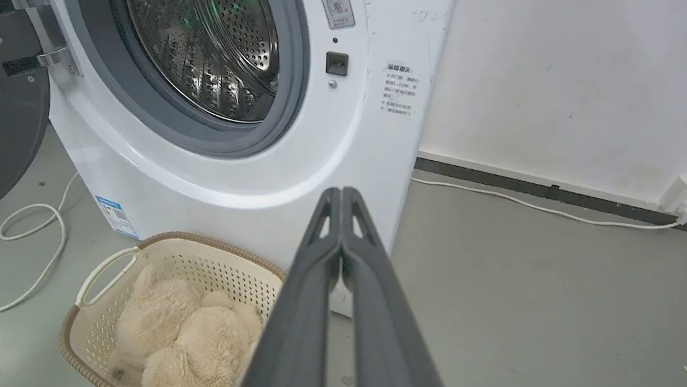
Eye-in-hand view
> Say which is nearer to the lens: pixel column 213, row 220 or pixel column 67, row 227.
pixel column 213, row 220
> Say which is nearer to the lens: pixel column 463, row 13 or pixel column 98, row 158.
pixel column 98, row 158
> Say which is nearer to the lens: pixel column 513, row 123 or pixel column 572, row 309.
pixel column 572, row 309
> Measure how far pixel column 563, row 272 and pixel column 67, row 227 are from each other.
46.5 inches
> Range to pixel column 563, row 272?
28.6 inches or so.
